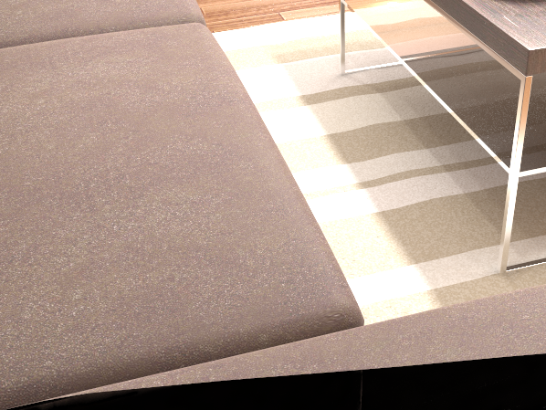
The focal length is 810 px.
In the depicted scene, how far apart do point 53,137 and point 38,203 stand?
17 cm

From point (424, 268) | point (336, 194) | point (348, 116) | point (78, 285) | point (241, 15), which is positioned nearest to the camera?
point (78, 285)

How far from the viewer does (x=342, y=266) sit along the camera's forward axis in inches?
74.5

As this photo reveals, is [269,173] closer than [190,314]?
No

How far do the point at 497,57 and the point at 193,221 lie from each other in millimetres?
845

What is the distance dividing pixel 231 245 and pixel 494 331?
0.35m

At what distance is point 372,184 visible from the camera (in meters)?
2.16

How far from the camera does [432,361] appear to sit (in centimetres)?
88

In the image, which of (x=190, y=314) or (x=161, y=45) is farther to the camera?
(x=161, y=45)

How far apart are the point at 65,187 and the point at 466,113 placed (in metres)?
1.08

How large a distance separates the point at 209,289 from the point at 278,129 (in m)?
1.47

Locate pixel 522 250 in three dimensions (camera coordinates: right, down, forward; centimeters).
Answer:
(58, 11, 189)

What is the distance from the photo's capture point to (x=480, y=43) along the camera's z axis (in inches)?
66.8

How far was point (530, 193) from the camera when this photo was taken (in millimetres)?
2088

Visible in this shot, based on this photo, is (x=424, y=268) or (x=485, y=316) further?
(x=424, y=268)

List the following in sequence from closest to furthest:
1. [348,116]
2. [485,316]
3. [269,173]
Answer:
[485,316]
[269,173]
[348,116]

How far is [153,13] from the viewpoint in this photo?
5.84ft

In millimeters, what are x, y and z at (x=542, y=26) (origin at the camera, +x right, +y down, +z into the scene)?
(541, -359, 1602)

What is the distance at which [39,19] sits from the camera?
1762mm

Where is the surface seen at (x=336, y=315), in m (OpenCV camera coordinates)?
(0.08, 0.13, 0.97)

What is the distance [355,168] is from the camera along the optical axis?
2232 millimetres

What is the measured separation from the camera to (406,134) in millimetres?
2365

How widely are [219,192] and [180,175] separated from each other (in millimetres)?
71
